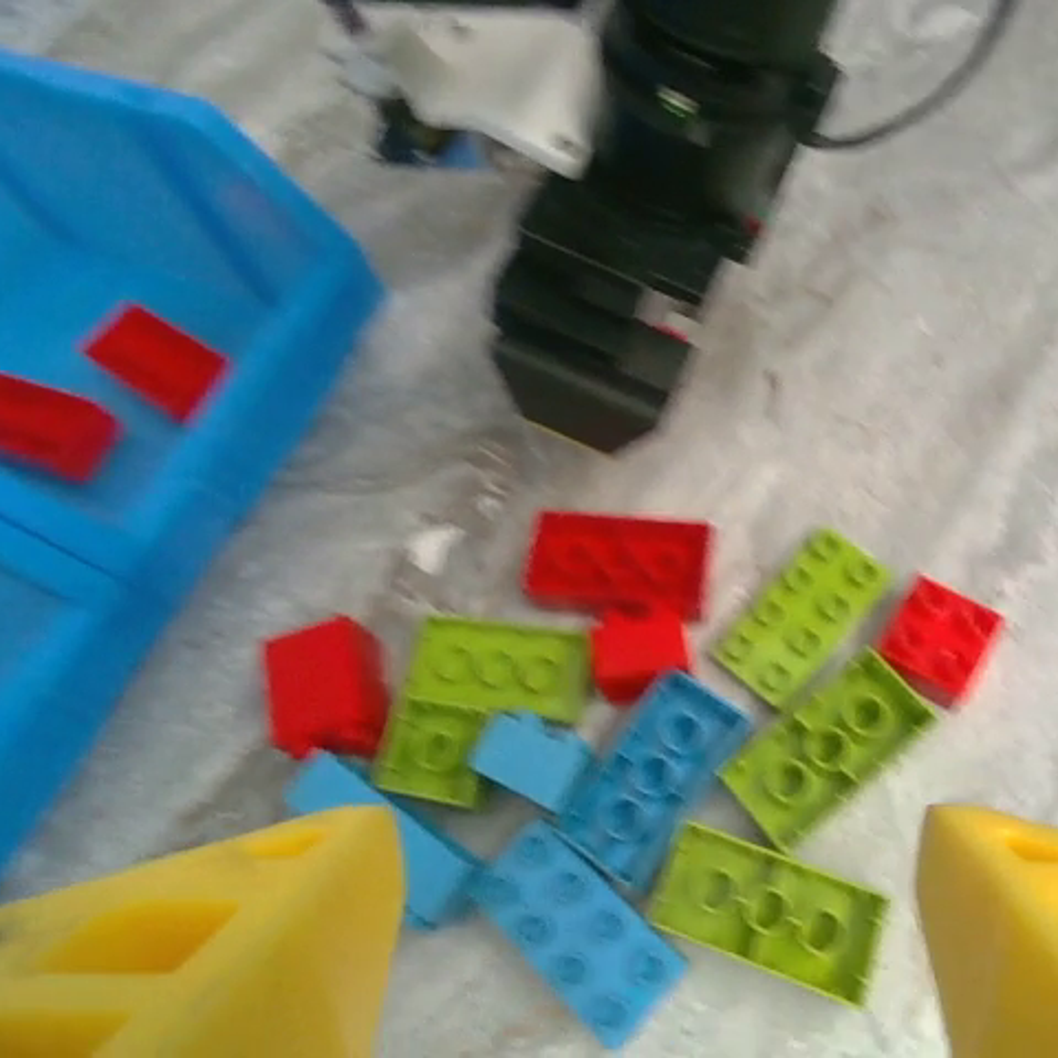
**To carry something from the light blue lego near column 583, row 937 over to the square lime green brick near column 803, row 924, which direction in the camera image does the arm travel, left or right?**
right

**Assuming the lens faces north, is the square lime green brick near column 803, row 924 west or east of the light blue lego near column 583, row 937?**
east

